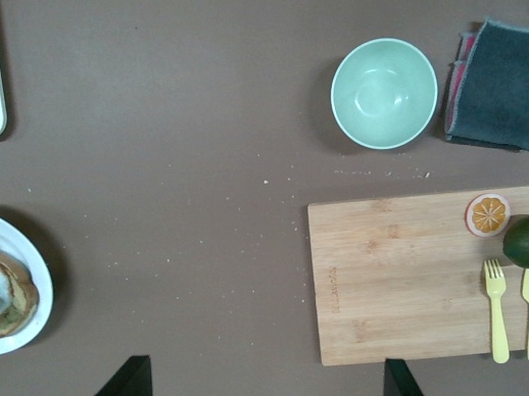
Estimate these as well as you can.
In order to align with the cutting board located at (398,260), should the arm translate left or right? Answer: right
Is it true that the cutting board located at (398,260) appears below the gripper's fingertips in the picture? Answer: no
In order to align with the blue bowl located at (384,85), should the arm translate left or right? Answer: right
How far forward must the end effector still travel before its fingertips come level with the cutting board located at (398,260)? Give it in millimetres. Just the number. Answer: 363
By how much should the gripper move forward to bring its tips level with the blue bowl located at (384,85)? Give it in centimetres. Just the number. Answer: 33.7
